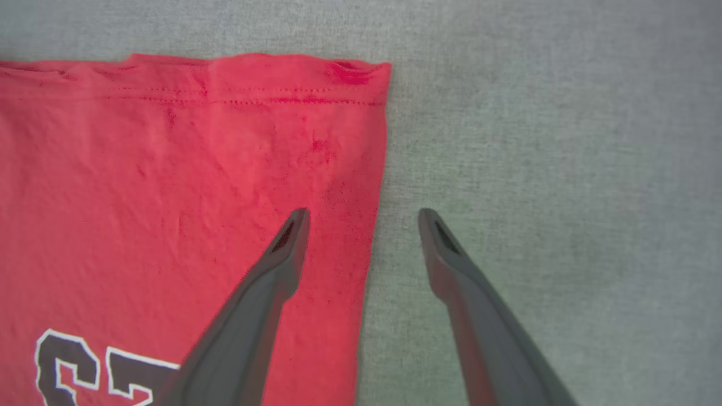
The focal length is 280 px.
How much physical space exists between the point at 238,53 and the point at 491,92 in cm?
13.0

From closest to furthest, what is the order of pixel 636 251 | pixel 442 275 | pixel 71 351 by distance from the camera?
pixel 442 275 → pixel 636 251 → pixel 71 351

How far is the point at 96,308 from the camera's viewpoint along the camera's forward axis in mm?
149

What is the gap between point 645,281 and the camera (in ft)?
0.44

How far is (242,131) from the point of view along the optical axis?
139 millimetres

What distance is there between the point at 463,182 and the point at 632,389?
0.15 metres

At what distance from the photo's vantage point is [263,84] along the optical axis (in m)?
0.14

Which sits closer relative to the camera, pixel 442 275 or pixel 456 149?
pixel 442 275

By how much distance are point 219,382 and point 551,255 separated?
0.481ft

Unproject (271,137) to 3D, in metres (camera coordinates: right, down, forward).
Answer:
(-0.045, -0.032, 0.139)

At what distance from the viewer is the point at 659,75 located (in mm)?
129

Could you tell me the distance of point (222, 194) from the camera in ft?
0.46

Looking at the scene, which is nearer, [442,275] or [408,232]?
[442,275]

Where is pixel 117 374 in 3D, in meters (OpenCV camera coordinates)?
(-0.141, 0.101, 0.151)

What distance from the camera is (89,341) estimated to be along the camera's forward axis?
151mm

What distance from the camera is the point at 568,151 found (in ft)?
0.43

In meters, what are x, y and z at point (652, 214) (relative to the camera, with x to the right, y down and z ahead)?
(0.146, 0.007, 0.130)

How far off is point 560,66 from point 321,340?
182mm

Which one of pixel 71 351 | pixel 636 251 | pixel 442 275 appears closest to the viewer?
pixel 442 275

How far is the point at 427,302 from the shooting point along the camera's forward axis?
138 millimetres

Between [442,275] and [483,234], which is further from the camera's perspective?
[483,234]

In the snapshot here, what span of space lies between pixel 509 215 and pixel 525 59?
7.7cm

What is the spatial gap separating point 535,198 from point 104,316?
24.0cm
